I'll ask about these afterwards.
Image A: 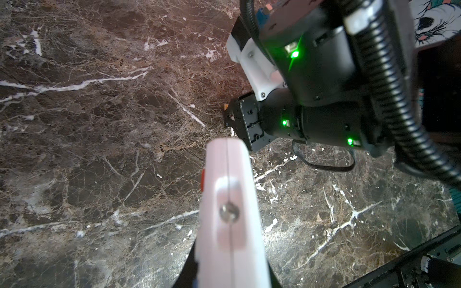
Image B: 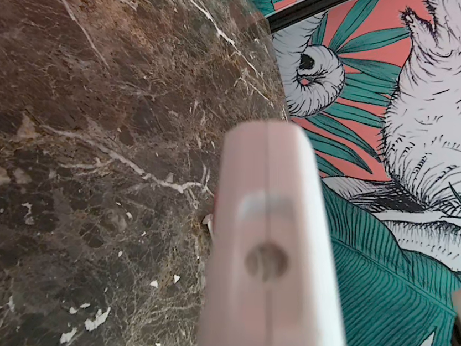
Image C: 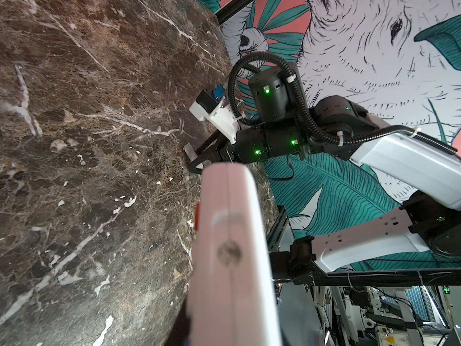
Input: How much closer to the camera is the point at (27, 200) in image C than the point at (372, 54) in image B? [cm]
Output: 59.1
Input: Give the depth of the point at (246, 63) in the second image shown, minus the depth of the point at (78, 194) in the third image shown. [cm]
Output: 39.4
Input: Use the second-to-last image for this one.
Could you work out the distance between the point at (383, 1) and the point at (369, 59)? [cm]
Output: 12.7
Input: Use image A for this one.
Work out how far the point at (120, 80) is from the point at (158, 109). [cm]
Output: 7.3
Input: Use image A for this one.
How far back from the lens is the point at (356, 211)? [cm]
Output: 36.7
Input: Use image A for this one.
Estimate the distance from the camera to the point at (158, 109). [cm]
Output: 27.6
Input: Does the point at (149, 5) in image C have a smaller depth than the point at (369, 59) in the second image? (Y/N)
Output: Y
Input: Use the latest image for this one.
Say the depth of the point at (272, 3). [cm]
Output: 70.9
